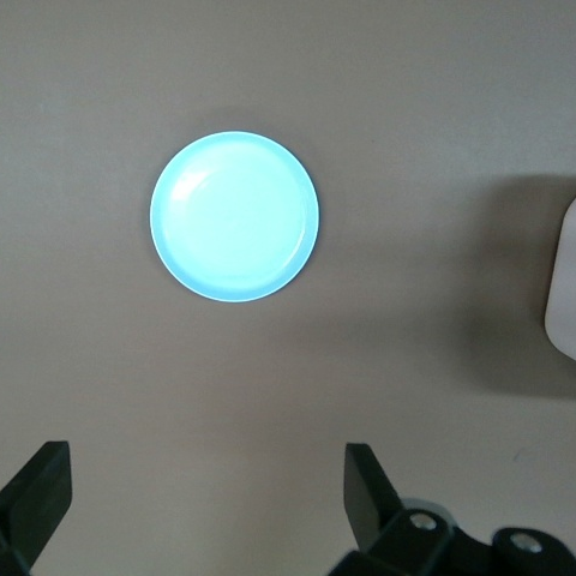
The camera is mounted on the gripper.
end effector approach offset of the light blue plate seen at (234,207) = 14.5 inches
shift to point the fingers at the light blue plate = right: 0.3 inches and up: 5.0 inches
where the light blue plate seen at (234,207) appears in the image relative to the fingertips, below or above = above
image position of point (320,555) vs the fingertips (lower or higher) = lower
